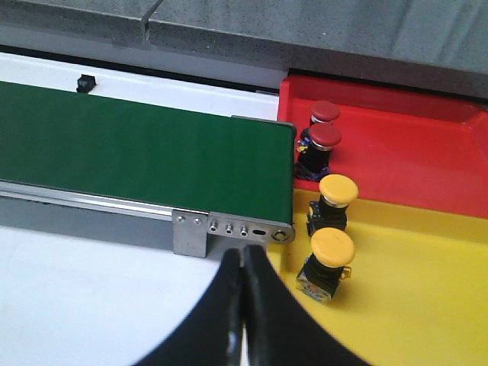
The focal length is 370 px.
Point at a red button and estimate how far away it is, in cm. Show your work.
Pixel: (325, 110)
Opposite edges: (311, 110), (339, 110)
Size in the image = 339 - 311 = 28 px
Real size ~ 3.5 cm
Depth = focal length * real size / size in the image = 370 * 3.5 / 28 = 46.2 cm
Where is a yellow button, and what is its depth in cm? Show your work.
Pixel: (332, 247)
Opposite edges: (329, 227), (337, 267)
Size in the image = sqrt((337 - 329)**2 + (267 - 227)**2) = 41 px
Real size ~ 3.6 cm
Depth = focal length * real size / size in the image = 370 * 3.6 / 41 = 32.5 cm
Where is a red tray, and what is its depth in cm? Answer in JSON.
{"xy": [412, 149], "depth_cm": 54.5}
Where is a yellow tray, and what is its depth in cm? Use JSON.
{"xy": [410, 306], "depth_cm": 36.6}
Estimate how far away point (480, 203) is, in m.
0.477
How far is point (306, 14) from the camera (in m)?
0.630
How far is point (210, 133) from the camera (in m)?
0.422
